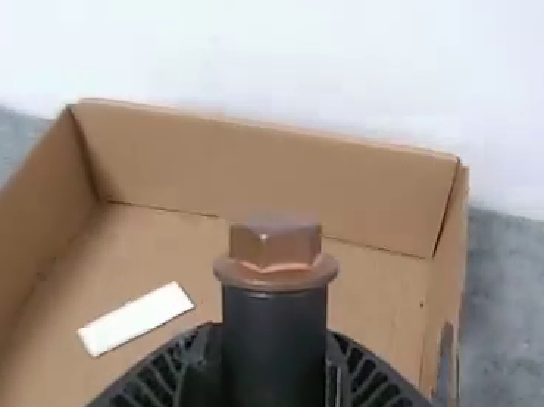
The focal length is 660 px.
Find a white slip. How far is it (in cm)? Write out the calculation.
Pixel: (136, 316)
Endpoints: (82, 344), (186, 292)
Apparent span = √((186 − 82)² + (344 − 292)²) = 116 px
Actual span ≈ 5.2 cm
Distance from the camera = focal length × actual span / apparent span = 660 × 5.2 / 116 = 29.6 cm
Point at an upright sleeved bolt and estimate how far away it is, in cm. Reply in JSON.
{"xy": [274, 307], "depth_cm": 10.8}
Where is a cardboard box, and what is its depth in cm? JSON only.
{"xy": [268, 168], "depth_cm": 31.5}
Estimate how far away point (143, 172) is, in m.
0.333
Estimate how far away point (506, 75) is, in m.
0.332
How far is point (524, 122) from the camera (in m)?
0.348
